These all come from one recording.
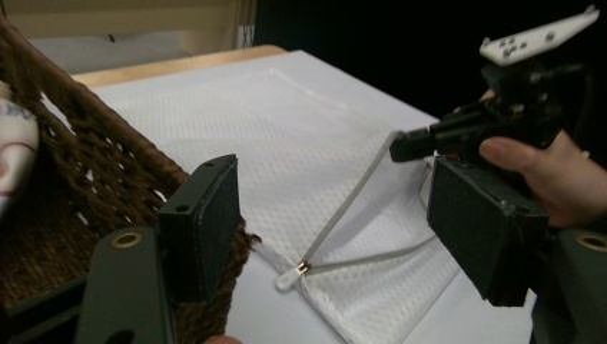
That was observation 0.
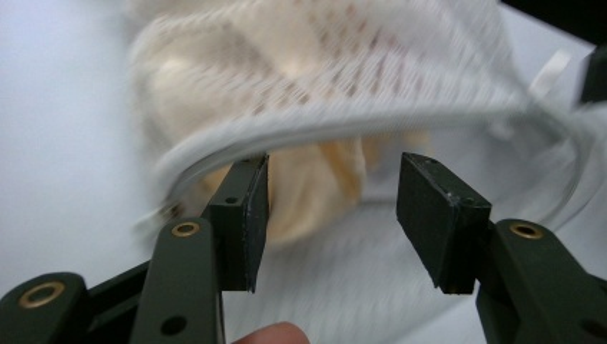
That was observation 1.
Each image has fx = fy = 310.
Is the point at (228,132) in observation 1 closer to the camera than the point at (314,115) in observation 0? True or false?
true
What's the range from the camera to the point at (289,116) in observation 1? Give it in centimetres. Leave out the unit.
10
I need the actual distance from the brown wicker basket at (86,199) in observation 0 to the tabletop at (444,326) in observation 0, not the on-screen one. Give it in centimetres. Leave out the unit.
28
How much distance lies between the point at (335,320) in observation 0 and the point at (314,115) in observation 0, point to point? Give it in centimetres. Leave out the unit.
29
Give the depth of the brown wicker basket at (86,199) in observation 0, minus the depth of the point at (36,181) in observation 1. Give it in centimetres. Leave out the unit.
7
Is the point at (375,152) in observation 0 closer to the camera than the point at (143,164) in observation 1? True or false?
false
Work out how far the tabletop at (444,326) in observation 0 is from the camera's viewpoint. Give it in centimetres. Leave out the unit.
23
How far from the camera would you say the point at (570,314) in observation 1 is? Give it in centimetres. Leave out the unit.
5
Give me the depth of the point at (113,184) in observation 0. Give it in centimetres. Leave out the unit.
18
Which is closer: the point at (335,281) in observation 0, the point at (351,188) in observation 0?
point at (335,281) in observation 0
